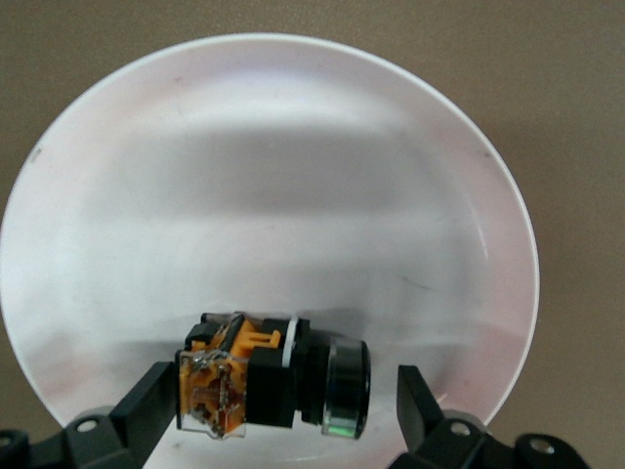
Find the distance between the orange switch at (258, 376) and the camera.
127 millimeters
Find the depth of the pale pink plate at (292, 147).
131 millimeters
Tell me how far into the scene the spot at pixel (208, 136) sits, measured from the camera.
130 millimeters
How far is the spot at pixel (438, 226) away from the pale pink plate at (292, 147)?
61 millimeters
